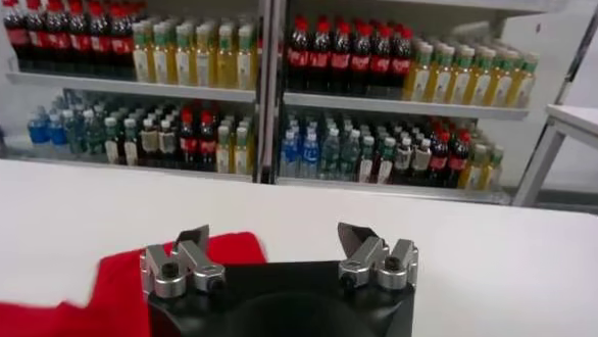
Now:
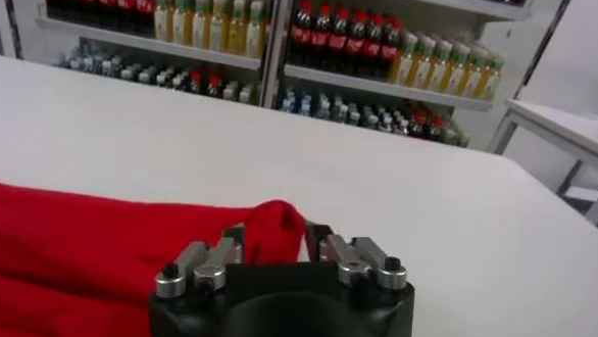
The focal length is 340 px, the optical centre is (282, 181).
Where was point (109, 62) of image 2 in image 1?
[91, 111]
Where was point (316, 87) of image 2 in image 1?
[322, 111]
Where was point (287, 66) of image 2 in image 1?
[286, 95]
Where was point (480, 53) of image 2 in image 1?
[507, 55]
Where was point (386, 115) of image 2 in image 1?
[404, 136]
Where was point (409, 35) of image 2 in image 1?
[423, 44]
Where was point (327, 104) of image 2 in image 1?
[335, 131]
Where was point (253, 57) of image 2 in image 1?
[247, 89]
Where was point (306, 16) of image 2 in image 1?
[302, 37]
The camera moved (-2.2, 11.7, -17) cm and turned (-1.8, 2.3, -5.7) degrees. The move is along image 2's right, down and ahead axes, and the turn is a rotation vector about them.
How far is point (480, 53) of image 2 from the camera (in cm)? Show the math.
Same point in image 1: (507, 55)
Lens distortion: small
Without the rotation = (507, 55) rotated by (1.8, -2.3, 5.7) degrees = (502, 68)
Disparity in x = 502 - 480 = 22 px
Pixels from centre = 502 - 282 = 220 px
Depth = (focal length * move right - pixels from centre * move ahead) / disparity = (340 * (-2.2) - 220 * (-17)) / 22 = (-748 - (-3740)) / 22 = 2992 / 22 = 136.0 cm
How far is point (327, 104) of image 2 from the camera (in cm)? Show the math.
Same point in image 1: (335, 131)
Lens distortion: small
Without the rotation = (335, 131) rotated by (1.8, -2.3, 5.7) degrees = (327, 125)
Disparity in y = 125 - 104 = 21 px
Pixels from centre = 125 - 181 = -56 px
Depth = (focal length * move down - pixels from centre * move ahead) / disparity = (340 * 11.7 - (-56) * (-17)) / 21 = (3978 - 952) / 21 = 3026 / 21 = 144.1 cm
